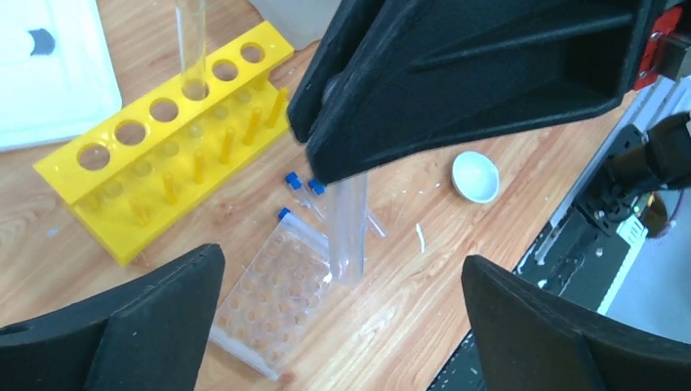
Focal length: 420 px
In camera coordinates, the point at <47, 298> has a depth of 13.7 inches.
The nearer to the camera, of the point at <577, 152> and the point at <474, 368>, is the point at <474, 368>.
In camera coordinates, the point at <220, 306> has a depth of 15.4 inches.
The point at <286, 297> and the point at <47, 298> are 8.0 inches apart.
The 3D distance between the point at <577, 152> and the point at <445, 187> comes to 9.3 inches.
